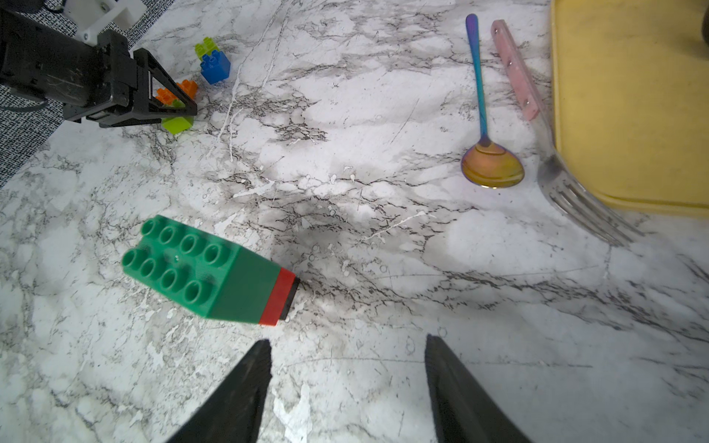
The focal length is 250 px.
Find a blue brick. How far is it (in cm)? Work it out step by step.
Position in the image: (215, 63)
Edge pixels: (201, 72), (228, 60)
Size in the image = √((228 - 201)² + (72 - 60)²) = 30 px
Real size ≈ 4.2 cm
Depth = focal length × real size / size in the image = 250 × 4.2 / 30 = 35.0 cm
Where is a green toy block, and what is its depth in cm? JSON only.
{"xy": [230, 285], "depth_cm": 11.3}
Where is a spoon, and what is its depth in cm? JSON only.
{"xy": [491, 167], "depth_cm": 18.0}
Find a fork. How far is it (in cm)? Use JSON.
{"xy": [567, 194], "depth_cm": 16.3}
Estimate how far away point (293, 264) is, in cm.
21.2
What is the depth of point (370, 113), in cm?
25.6
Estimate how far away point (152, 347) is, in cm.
21.8
